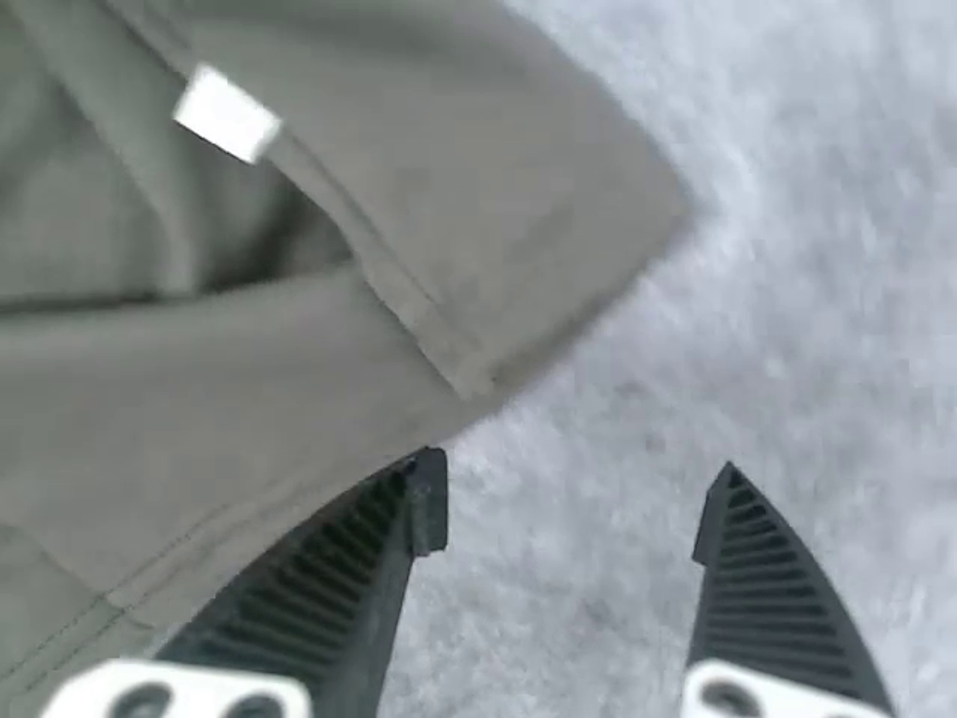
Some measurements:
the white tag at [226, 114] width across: 1.4 cm.
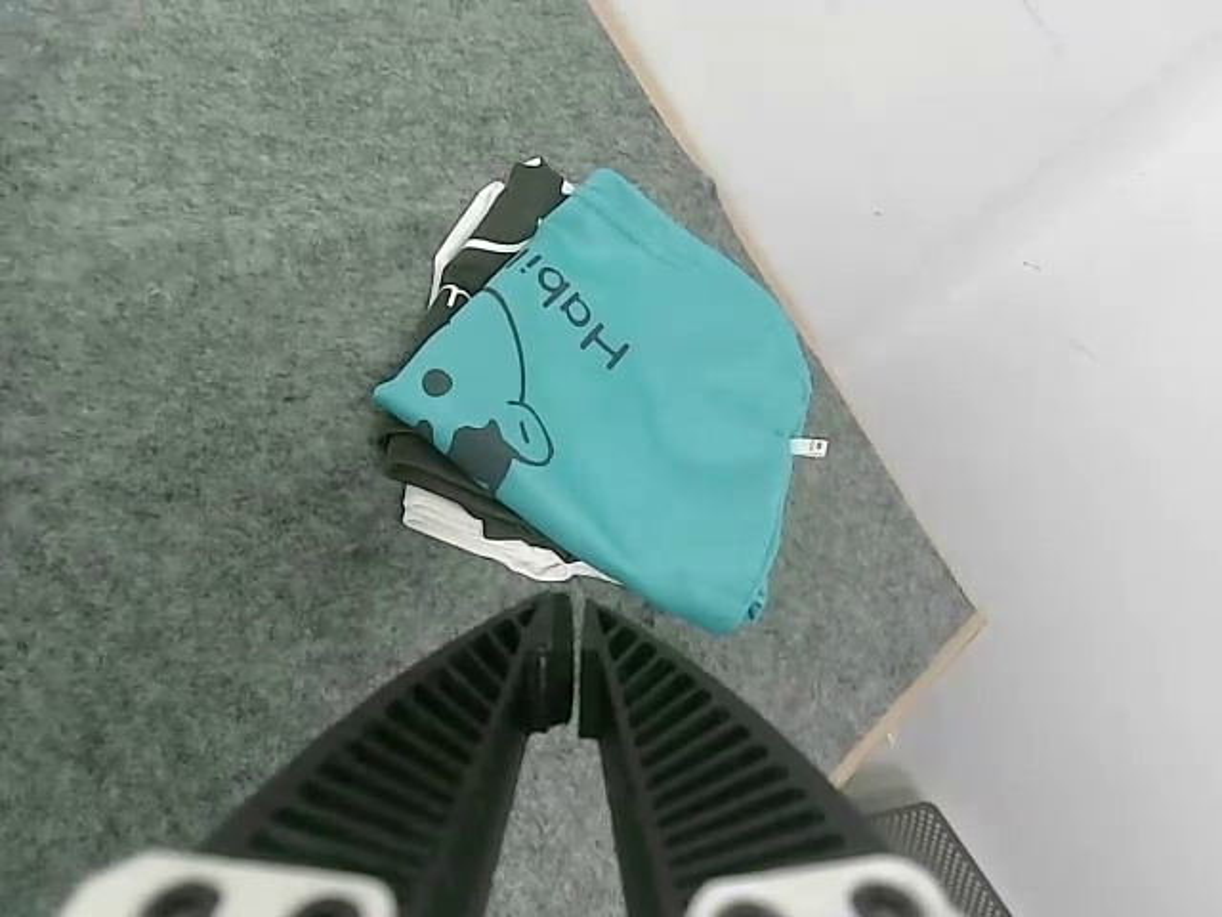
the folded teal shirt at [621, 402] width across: 13.9 cm.
